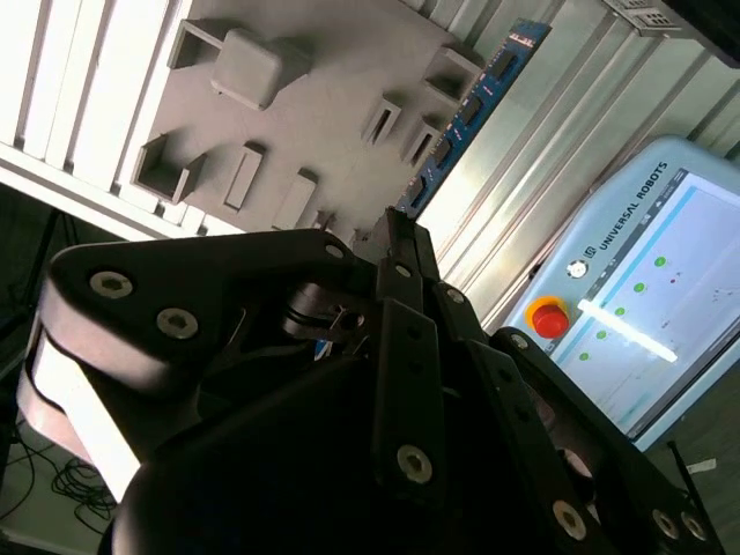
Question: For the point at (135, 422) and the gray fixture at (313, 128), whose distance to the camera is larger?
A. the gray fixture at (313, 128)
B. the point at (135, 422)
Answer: A

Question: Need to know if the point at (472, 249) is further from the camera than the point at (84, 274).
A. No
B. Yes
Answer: B

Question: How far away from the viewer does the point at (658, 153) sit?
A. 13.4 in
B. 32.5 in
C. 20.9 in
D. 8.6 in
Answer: A

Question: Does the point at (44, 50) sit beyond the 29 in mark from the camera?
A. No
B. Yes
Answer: A

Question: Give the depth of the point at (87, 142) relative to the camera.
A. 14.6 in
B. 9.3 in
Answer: A

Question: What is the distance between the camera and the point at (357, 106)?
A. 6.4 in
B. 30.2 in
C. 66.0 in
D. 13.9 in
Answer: D

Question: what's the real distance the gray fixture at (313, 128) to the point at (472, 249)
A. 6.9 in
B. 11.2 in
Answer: A

